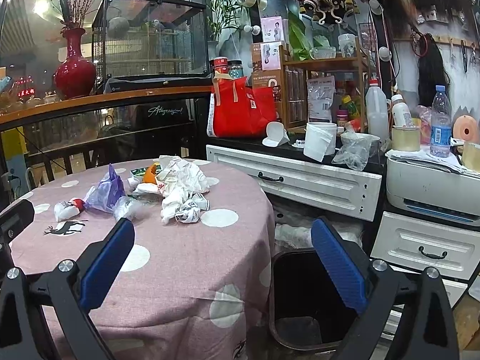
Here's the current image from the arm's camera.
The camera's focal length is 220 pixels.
Q1. If the camera pans left, will the red vase drift toward the middle of the frame?
A1. yes

Q2. Suppose the robot wants the red vase to leave its view as fast as possible. Should it rotate the camera right or left?
A2. right

